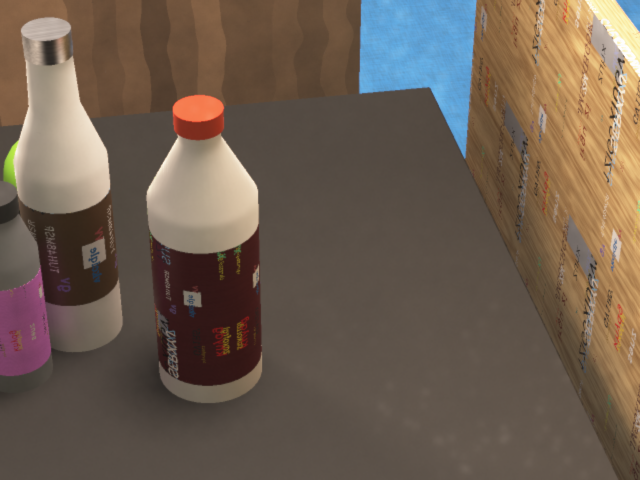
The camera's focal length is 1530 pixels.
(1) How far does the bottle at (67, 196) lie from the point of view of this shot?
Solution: About 38.2 in
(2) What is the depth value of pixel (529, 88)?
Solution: About 46.6 in
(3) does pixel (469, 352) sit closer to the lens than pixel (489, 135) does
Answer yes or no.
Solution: Yes
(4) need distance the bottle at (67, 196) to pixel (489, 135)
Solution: About 18.2 in
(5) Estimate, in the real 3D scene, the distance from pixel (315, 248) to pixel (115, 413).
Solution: About 8.8 in
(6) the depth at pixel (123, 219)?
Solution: About 46.1 in
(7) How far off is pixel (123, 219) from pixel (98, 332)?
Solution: About 6.0 in
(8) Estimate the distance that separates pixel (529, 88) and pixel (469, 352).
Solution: About 9.7 in
